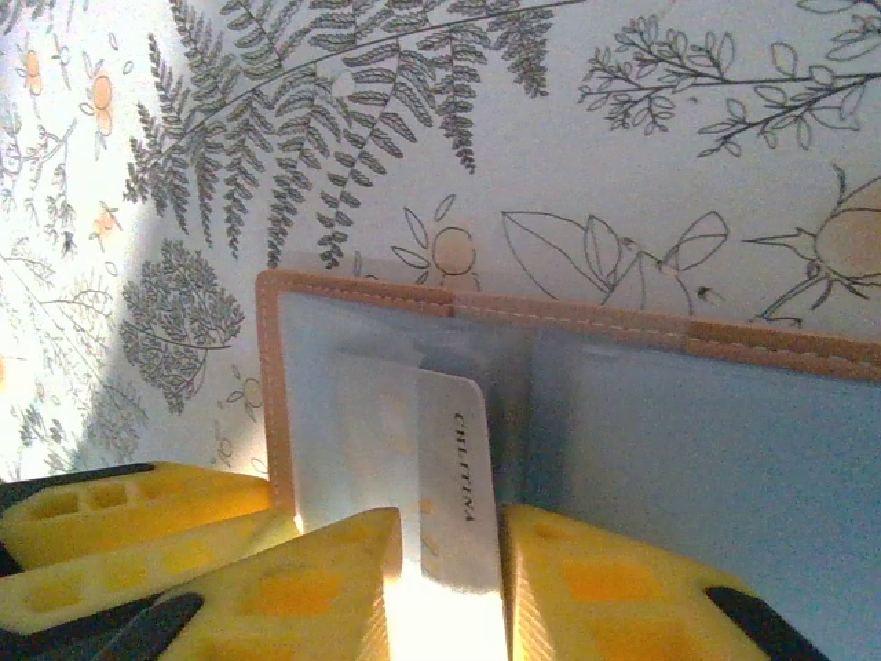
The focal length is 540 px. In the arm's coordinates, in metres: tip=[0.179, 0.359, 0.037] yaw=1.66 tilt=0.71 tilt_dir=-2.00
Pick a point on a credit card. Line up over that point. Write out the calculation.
Credit card: at (454, 475)
Spot straight below the gripper: (470, 521)
Offset right in the image ~ -0.003 m
Offset up in the image ~ 0.008 m
Image right, in the arm's axes = (cos(yaw), sin(yaw)) = (cos(1.66), sin(1.66)) = (-0.089, 0.996)
Image up, in the arm's axes = (-sin(yaw), cos(yaw)) = (-0.996, -0.089)
Move = offset right * image right + offset up * image up = -0.003 * (-0.089, 0.996) + 0.008 * (-0.996, -0.089) = (-0.008, -0.004) m
Target = tip + move = (0.179, 0.359) + (-0.008, -0.004) = (0.171, 0.355) m
Length of the move = sqrt((-0.008)**2 + (-0.004)**2) = 0.009 m
Lined up before moving (within 0.02 m)? 0.009 < 0.02, so yes
